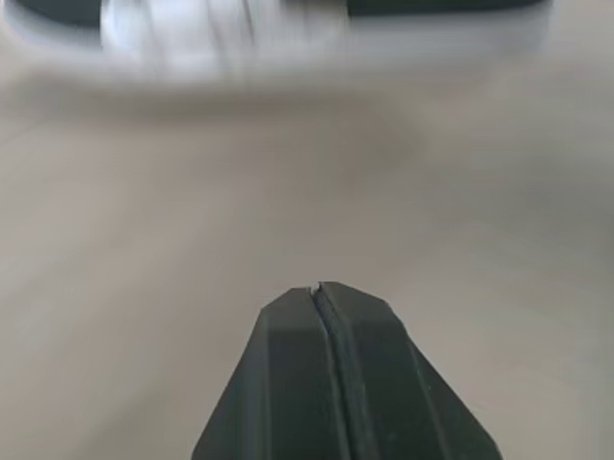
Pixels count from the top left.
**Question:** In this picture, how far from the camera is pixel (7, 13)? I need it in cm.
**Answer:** 28.7 centimetres.

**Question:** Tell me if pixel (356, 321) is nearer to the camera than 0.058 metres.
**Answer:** Nope.

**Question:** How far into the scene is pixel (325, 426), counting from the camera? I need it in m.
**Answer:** 0.061 metres.

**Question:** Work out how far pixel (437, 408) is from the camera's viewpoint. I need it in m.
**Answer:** 0.065 metres.

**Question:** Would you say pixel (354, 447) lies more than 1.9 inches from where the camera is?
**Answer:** Yep.

